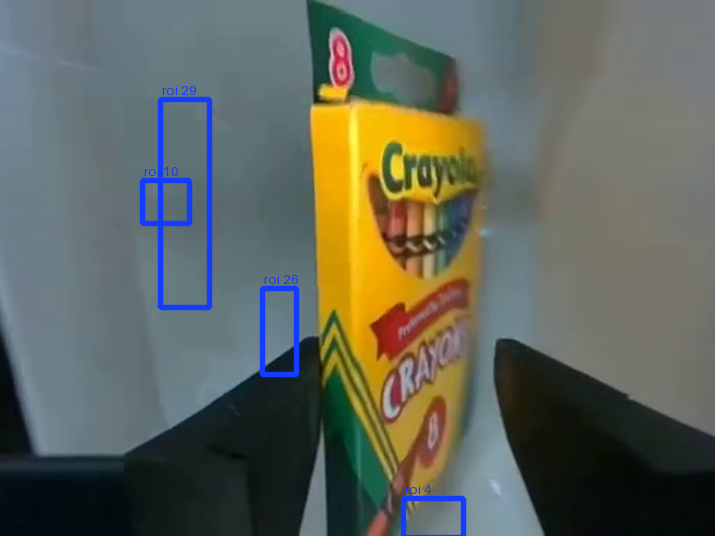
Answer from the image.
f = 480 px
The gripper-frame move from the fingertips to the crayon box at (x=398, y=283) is 0.4 cm to the left, 2.0 cm up and 0.6 cm back.
